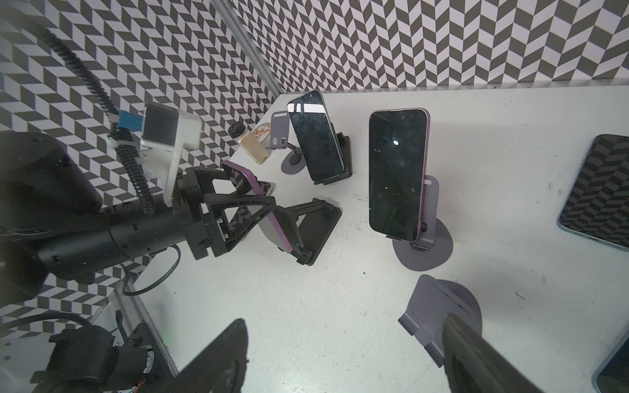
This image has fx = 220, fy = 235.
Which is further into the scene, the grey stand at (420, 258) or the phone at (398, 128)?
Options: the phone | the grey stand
the grey stand
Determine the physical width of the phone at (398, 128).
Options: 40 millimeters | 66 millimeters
66 millimeters
